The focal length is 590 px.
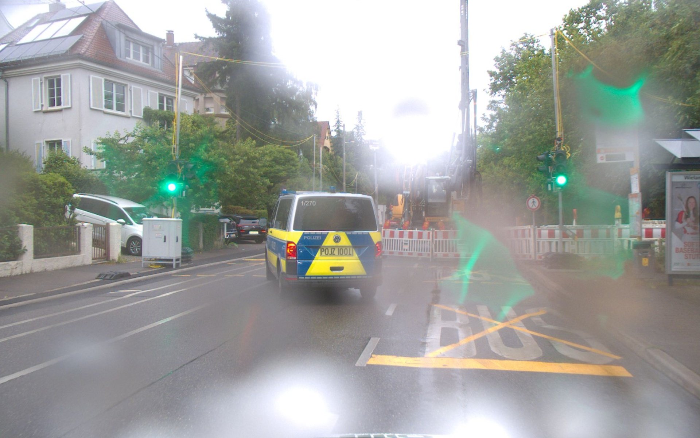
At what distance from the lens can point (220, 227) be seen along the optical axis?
25.6m

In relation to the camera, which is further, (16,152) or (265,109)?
(265,109)

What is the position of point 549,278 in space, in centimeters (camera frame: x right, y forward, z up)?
(445, 1352, -139)

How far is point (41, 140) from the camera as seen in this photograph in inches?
1160

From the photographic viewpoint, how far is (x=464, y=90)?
51152 mm

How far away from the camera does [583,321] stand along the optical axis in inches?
352

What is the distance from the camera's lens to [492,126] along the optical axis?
4702 cm

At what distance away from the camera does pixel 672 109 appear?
15.3 metres

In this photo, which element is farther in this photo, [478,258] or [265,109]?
[265,109]

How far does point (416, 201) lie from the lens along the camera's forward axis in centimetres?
2642

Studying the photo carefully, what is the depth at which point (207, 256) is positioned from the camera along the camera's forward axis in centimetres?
2187

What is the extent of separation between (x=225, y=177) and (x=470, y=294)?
44.6 ft

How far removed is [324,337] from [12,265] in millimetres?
9195

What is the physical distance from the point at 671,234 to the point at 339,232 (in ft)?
22.6

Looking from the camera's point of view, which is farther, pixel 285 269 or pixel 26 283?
pixel 26 283

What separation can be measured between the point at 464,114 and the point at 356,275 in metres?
43.0

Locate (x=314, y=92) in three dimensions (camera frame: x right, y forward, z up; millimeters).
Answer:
(-4084, 58488, 11634)

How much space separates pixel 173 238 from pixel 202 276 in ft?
6.77

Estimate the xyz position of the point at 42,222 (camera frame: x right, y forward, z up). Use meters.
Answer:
(-7.92, 14.90, -0.17)

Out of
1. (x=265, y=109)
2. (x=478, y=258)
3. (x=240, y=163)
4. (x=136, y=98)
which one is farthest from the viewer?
(x=265, y=109)

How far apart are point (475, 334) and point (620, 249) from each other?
9.67 meters

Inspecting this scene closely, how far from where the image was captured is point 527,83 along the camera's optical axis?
28.2m

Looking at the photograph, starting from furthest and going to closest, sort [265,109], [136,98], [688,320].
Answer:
1. [265,109]
2. [136,98]
3. [688,320]
